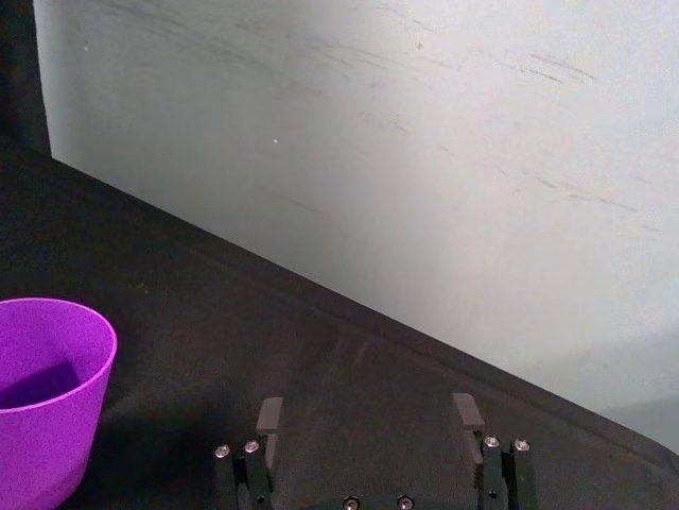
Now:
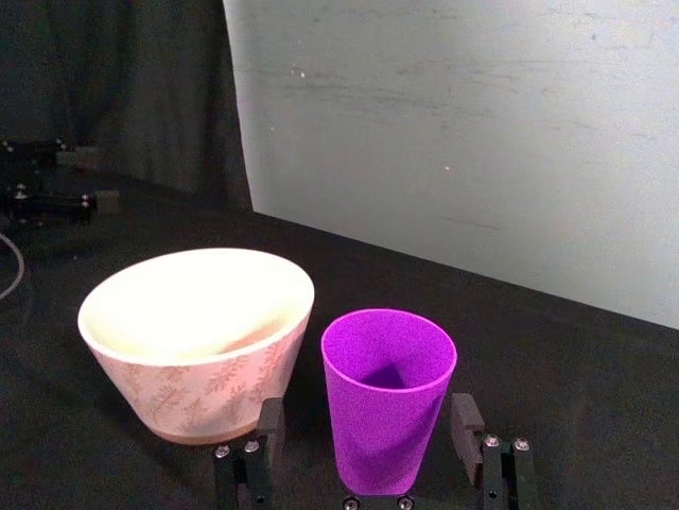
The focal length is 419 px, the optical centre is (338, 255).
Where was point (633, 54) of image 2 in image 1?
[448, 72]
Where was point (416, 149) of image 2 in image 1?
[246, 114]
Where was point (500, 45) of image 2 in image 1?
[339, 26]
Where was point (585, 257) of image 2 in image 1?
[386, 252]
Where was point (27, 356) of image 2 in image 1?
out of view
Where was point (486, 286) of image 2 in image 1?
[263, 275]
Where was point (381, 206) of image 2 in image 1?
[205, 168]
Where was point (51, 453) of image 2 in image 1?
out of view
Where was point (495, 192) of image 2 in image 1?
[318, 176]
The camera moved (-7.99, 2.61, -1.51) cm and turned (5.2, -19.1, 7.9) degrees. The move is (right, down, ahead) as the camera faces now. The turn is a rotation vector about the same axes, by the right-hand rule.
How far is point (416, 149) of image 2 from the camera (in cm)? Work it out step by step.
Same point in image 1: (246, 114)
Lens distortion: small
Without the rotation = (246, 114) rotated by (-5.2, 19.1, -7.9) degrees = (372, 162)
Parallax in x = 372 - 416 = -44 px
Pixels from centre = 372 - 338 = 34 px
Depth = (focal length * move right - pixels from centre * move ahead) / parallax = (419 * (-7.99) - 34 * (-1.51)) / (-44) = (-3347.81 - (-51.34)) / (-44) = -3296.47 / (-44) = 74.9 cm
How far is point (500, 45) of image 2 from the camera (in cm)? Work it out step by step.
Same point in image 1: (339, 26)
Lens distortion: small
Without the rotation = (339, 26) rotated by (-5.2, 19.1, -7.9) degrees = (450, 57)
Parallax in x = 450 - 500 = -50 px
Pixels from centre = 450 - 338 = 112 px
Depth = (focal length * move right - pixels from centre * move ahead) / parallax = (419 * (-7.99) - 112 * (-1.51)) / (-50) = (-3347.81 - (-169.12)) / (-50) = -3178.69 / (-50) = 63.6 cm
